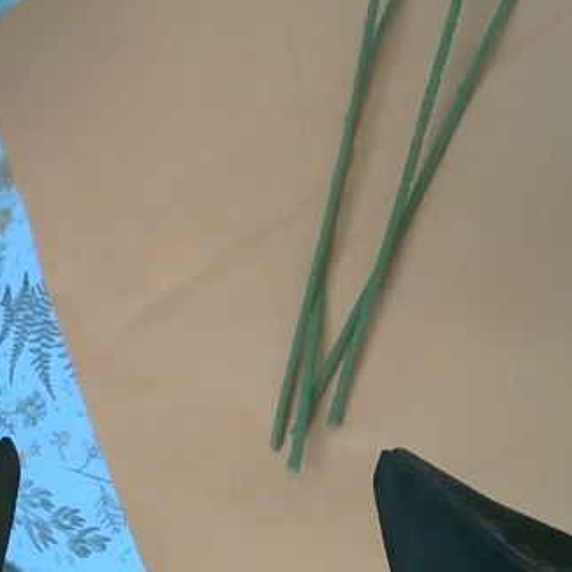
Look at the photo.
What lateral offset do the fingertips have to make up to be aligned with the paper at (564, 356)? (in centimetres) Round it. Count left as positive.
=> -15
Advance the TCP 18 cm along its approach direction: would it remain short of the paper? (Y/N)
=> N
